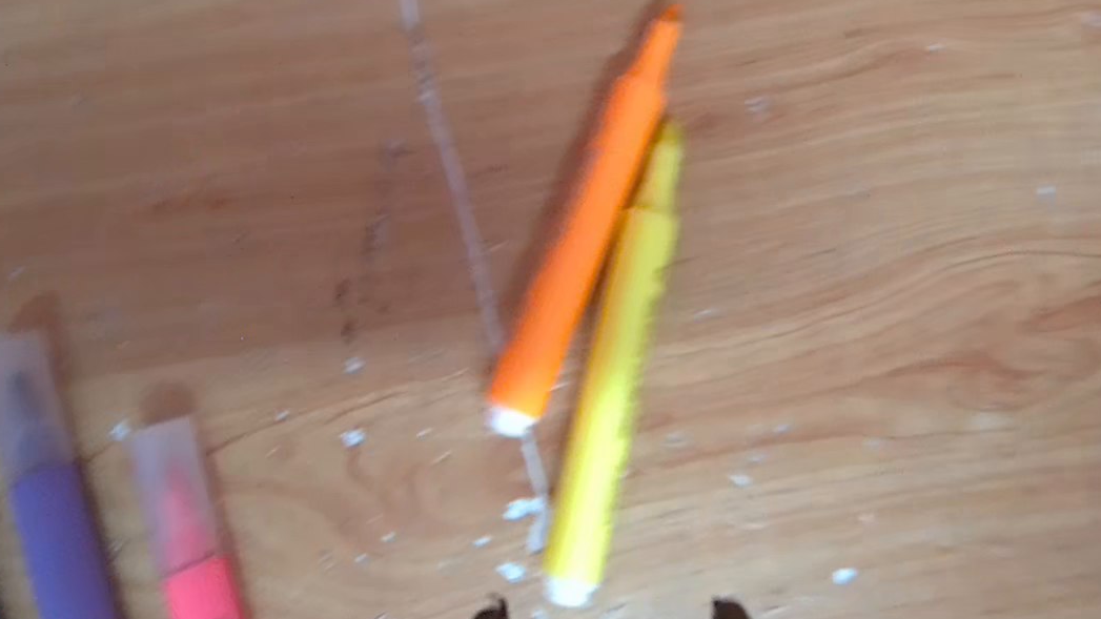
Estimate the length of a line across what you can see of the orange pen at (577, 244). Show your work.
Real size ≈ 12.5 cm
Edges: (501, 434), (675, 6)
Size in pixels = √((675 − 501)² + (434 − 6)²) = 462 px
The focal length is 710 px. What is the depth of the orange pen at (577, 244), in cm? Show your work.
Depth = focal length × real size ÷ size in pixels = 710 × 12.5 ÷ 462 = 19.2 cm
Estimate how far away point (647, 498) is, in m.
0.196
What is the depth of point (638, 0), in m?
0.217
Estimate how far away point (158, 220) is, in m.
0.205
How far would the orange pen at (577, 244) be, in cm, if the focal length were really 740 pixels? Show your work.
Depth = focal length × real size ÷ size in pixels = 740 × 12.5 ÷ 462 = 20.0 cm
